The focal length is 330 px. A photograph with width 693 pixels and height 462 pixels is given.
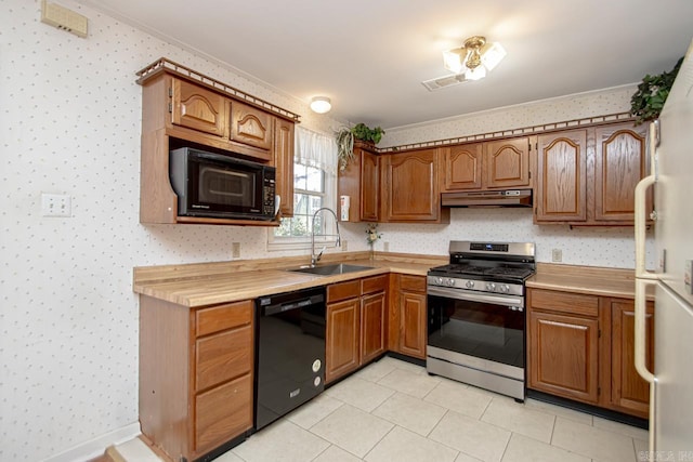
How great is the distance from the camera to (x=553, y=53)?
2.26 m

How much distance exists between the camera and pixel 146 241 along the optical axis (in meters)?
2.11

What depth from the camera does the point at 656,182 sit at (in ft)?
4.31

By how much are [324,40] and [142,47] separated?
1.14 m

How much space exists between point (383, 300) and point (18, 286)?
2517mm

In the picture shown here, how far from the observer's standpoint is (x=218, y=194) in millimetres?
2064

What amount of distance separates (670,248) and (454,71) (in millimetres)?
1749

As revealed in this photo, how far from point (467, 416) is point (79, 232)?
2.67 m

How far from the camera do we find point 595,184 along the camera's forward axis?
2.57 m

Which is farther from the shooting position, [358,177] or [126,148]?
[358,177]

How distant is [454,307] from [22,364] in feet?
9.09

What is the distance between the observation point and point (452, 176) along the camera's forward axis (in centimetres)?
324

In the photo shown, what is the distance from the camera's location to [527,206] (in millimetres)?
2945

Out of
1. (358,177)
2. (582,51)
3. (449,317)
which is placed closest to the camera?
(582,51)

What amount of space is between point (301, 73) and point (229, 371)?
86.2 inches

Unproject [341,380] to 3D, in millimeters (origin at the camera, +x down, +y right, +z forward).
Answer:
(1230, -40, 2750)

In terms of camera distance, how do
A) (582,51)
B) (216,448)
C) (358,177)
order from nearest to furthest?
(216,448)
(582,51)
(358,177)

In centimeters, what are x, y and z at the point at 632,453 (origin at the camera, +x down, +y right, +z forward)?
(129, 165, 193)

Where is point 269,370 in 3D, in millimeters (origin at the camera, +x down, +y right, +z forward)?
(857, -475, 2049)

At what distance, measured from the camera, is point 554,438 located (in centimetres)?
207

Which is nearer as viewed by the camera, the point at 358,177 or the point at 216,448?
the point at 216,448

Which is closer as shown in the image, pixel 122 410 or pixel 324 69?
pixel 122 410

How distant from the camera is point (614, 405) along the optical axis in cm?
224
